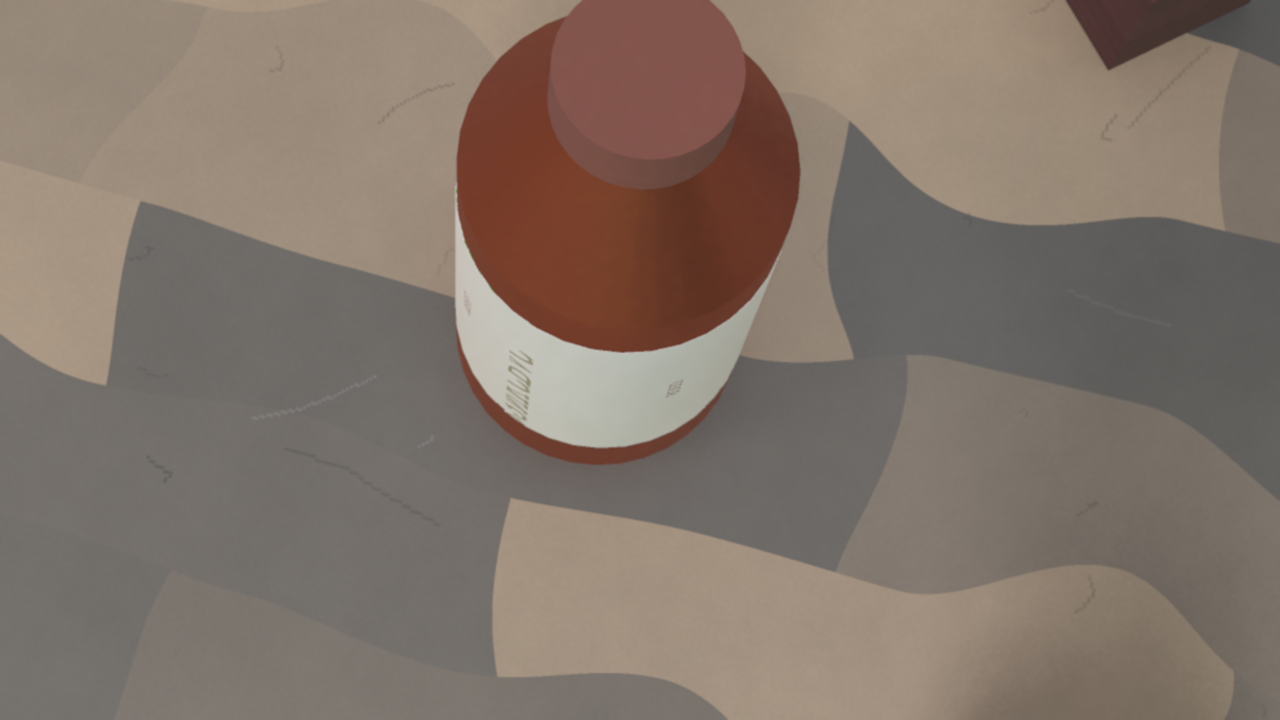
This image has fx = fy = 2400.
Checking the point at (357, 472) against the point at (643, 196), the farther from the camera turns out to be the point at (357, 472).
From the lens, the bottle at (617, 225) is about 38 cm away.
From the lens, the point at (653, 445) is about 48 cm away.
The bottle at (617, 225) and the point at (653, 445) are 11 cm apart.
In this image, the depth of the point at (755, 275) is roughly 40 cm.
The image puts the point at (1051, 135) at a depth of 52 cm.
